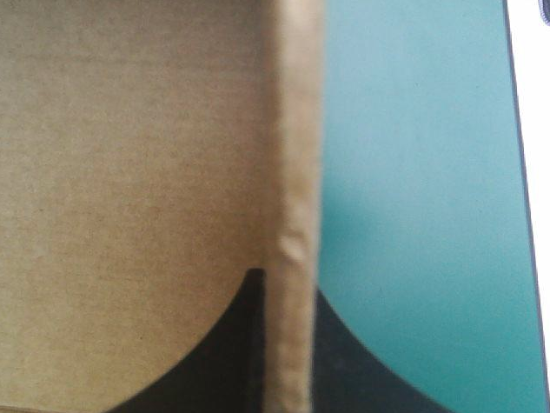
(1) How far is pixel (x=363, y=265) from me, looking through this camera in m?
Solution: Close to 0.201 metres.
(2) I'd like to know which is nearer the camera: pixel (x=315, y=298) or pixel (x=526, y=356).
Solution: It's pixel (x=315, y=298).
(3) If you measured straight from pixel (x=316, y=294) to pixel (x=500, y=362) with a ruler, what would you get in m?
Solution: Best guess: 0.150 metres.
